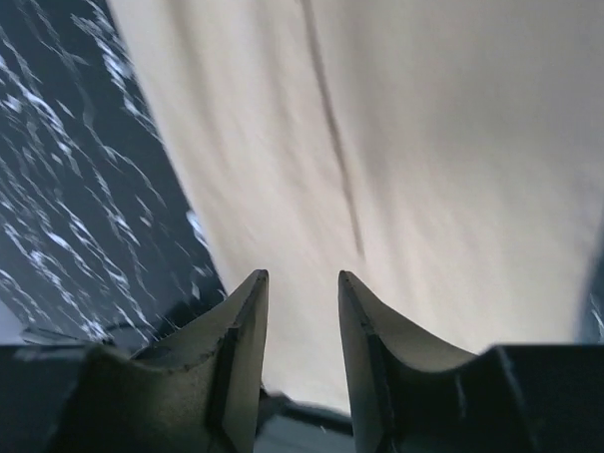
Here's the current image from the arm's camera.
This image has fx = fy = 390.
Query: Is the surface at (472,110) farther from the camera than the surface at (240,341), or is it the other way around?
Result: The surface at (472,110).
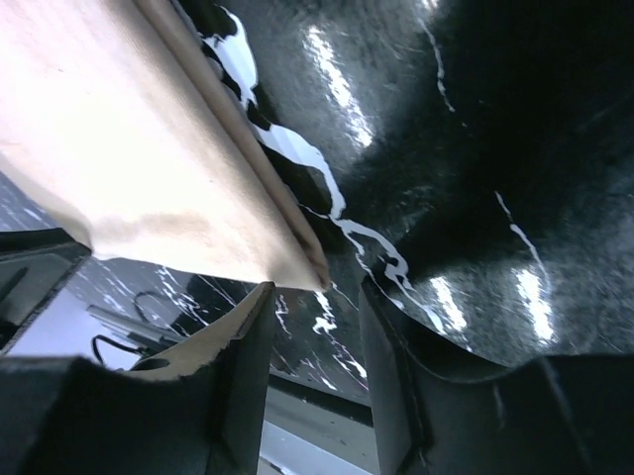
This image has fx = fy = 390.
Query: Is the surface at (581,416) farther from the camera than the surface at (402,124), or is it the other way around?
Result: The surface at (402,124).
